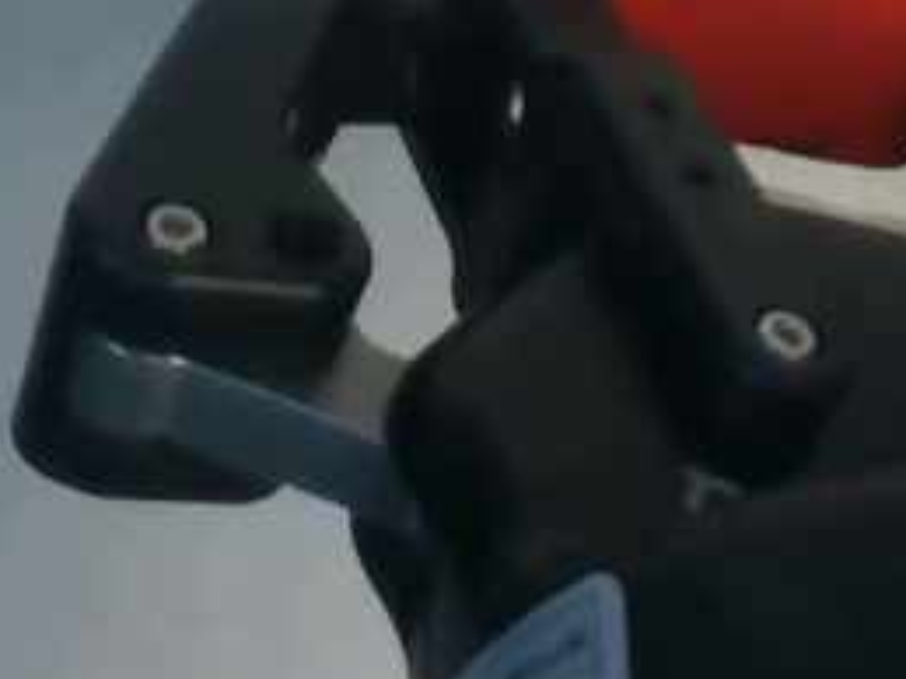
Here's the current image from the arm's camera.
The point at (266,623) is 0.0 centimeters above the work surface.
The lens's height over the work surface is 30.6 centimeters.
